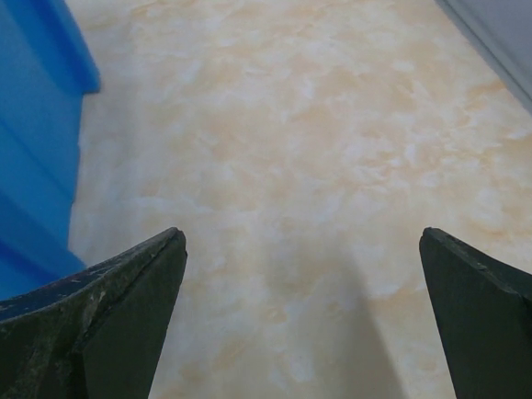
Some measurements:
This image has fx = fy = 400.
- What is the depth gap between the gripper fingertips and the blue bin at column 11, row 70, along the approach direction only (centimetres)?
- About 6.7cm.
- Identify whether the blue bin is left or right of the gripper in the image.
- Left.
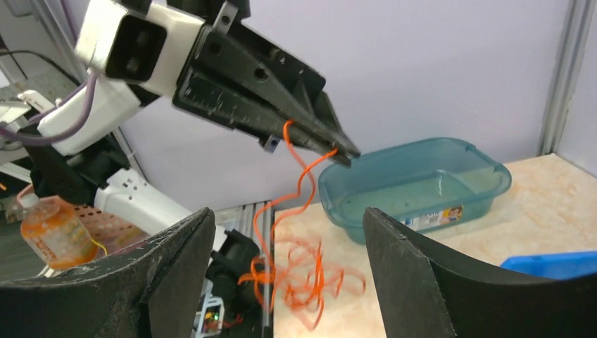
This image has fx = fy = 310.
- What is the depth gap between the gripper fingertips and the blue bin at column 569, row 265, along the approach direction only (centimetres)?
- About 7.4cm.
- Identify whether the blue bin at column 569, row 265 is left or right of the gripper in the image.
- Right.
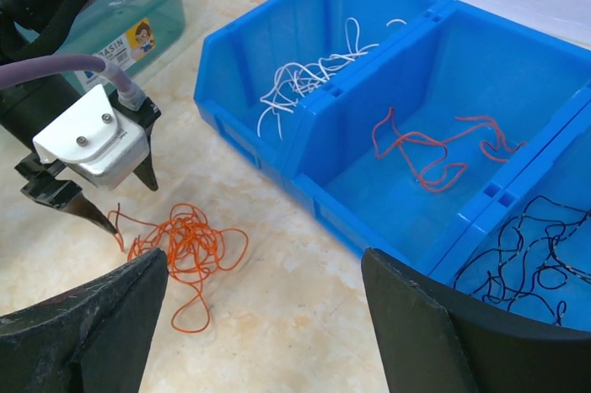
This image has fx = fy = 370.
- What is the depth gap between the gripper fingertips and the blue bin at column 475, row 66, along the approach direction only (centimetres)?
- About 26.1cm.
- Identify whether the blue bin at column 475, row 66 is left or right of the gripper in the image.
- Right.
